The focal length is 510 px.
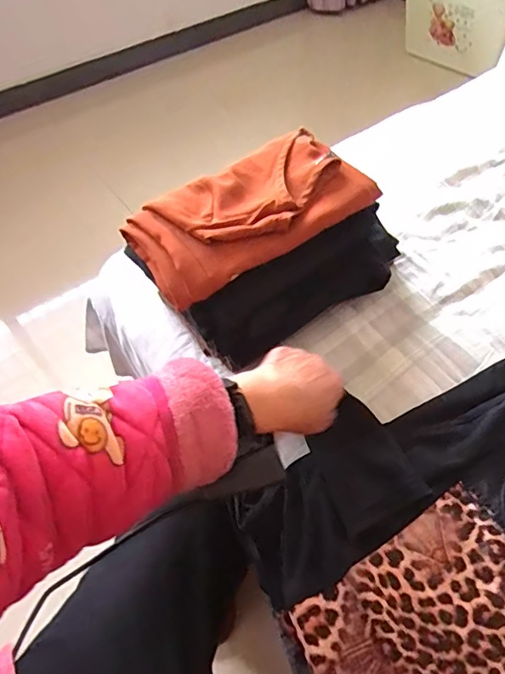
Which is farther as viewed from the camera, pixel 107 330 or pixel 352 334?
pixel 107 330

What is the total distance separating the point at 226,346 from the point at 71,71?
8.145 feet

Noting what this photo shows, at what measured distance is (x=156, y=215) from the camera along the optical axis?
1.899ft

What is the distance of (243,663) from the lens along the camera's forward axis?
93.5cm

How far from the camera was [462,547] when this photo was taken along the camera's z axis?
44.6 cm

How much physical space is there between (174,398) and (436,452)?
27.1cm

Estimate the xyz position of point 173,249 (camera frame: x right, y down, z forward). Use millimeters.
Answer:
(-82, -93, 544)

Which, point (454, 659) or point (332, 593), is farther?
point (332, 593)

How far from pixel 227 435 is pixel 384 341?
0.282 meters

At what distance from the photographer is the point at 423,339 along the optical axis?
0.584 m

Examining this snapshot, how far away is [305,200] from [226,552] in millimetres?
388

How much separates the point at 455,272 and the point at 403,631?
421mm

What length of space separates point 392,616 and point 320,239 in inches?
14.73

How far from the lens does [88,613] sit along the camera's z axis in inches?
19.78

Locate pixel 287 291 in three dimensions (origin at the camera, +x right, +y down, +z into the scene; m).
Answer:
(0.040, -0.050, 0.555)

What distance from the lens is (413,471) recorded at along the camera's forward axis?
0.483 meters

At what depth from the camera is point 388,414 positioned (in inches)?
21.24

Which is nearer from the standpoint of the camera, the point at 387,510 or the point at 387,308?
the point at 387,510

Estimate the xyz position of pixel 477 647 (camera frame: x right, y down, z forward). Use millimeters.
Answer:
(183, 251, 405)

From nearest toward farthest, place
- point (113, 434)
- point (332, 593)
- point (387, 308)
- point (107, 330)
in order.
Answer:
point (113, 434)
point (332, 593)
point (387, 308)
point (107, 330)

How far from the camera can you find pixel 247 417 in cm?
42.2

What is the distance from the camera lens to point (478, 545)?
444mm

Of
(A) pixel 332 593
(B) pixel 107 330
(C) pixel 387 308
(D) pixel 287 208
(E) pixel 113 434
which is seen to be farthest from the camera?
(B) pixel 107 330
